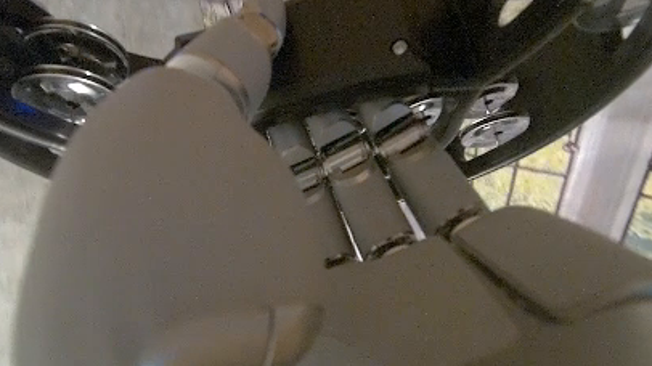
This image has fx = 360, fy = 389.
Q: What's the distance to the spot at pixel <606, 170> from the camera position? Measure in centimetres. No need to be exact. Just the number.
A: 44
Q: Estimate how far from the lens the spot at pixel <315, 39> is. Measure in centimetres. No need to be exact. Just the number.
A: 12
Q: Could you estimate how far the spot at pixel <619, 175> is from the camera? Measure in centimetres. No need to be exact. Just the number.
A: 44
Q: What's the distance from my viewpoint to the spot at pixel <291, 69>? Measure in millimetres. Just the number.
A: 120
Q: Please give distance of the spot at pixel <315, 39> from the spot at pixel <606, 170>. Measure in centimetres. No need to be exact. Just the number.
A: 45
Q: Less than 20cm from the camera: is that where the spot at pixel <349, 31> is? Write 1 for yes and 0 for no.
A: 1
